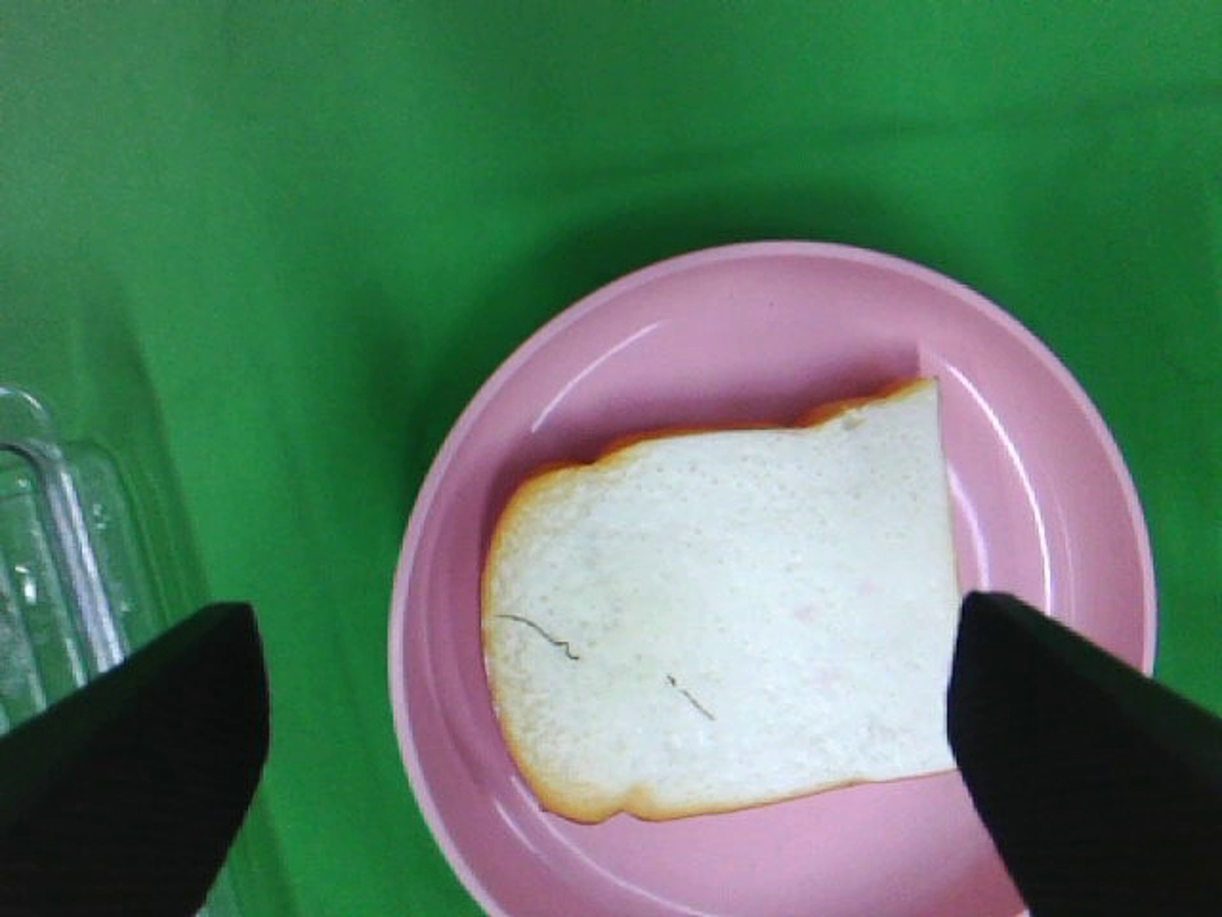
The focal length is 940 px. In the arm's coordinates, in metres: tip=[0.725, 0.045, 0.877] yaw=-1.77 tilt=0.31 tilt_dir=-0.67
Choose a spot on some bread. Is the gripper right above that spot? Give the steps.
Bread: at (722, 606)
Where the gripper would land: (527, 494)
Offset right in the picture ~ 0.052 m
Offset up in the picture ~ -0.028 m
Picture right, in the arm's axes = (cos(yaw), sin(yaw)) = (cos(-1.77), sin(-1.77)) = (-0.198, -0.980)
Picture up, in the arm's axes = (-sin(yaw), cos(yaw)) = (0.980, -0.198)
Move = offset right * picture right + offset up * picture up = 0.052 * (-0.198, -0.980) + (-0.028) * (0.980, -0.198) = (-0.038, -0.045) m
New position = tip + move = (0.725, 0.045) + (-0.038, -0.045) = (0.687, 0.000) m
Length of the move = sqrt((-0.038)**2 + (-0.045)**2) = 0.059 m
Lined up (within 0.02 m)? 0.059 >= 0.02, so no
